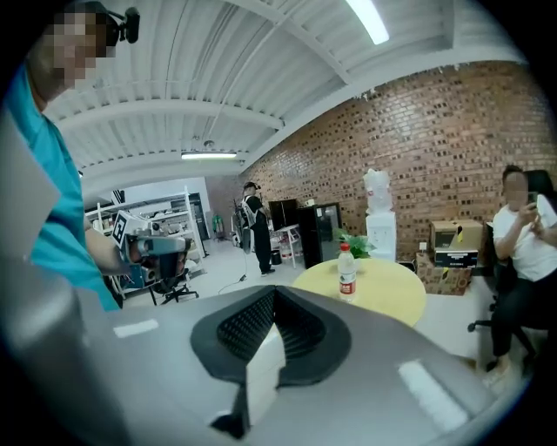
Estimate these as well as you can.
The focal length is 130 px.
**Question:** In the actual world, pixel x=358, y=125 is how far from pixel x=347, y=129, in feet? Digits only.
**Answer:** 0.7

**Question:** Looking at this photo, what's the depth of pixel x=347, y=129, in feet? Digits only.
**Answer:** 6.7

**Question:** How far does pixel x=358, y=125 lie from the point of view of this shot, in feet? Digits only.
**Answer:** 6.2

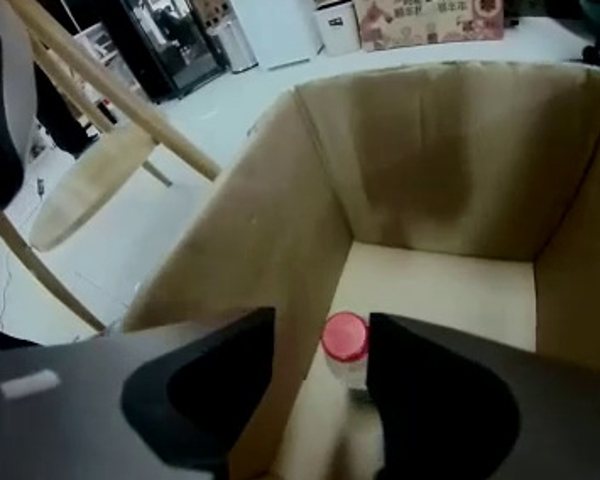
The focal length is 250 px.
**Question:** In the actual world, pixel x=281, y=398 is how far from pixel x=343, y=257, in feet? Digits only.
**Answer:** 0.8

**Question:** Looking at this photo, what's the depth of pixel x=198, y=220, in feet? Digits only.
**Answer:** 0.7

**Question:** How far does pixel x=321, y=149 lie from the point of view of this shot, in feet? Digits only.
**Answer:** 1.0

